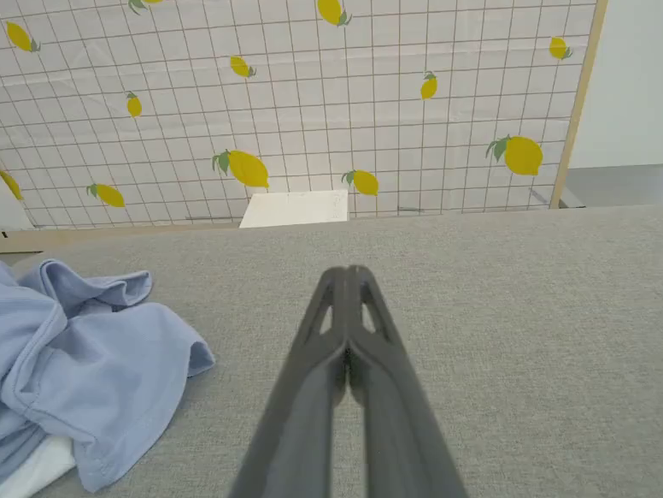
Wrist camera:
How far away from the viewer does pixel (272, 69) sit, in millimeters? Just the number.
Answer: 803
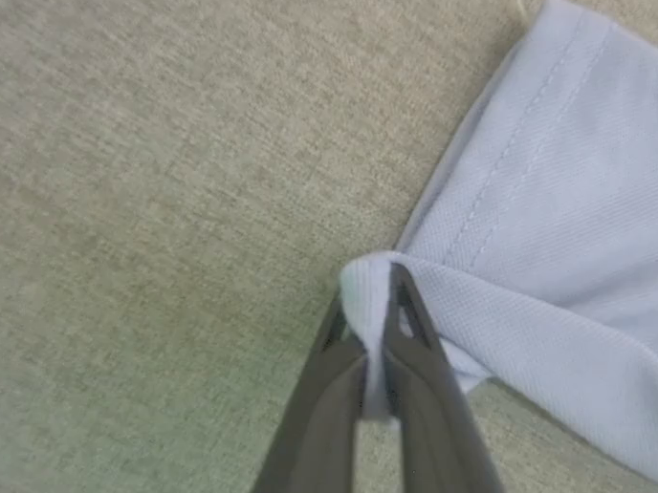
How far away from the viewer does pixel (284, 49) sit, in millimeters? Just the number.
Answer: 111
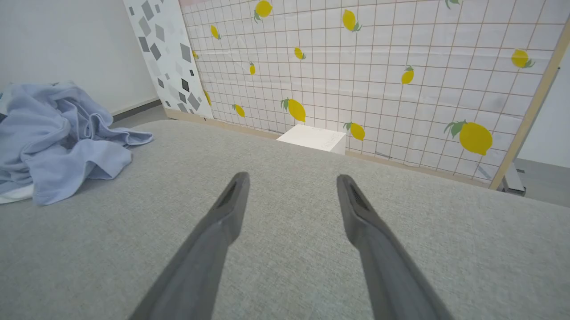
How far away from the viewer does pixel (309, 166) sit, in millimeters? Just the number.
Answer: 287
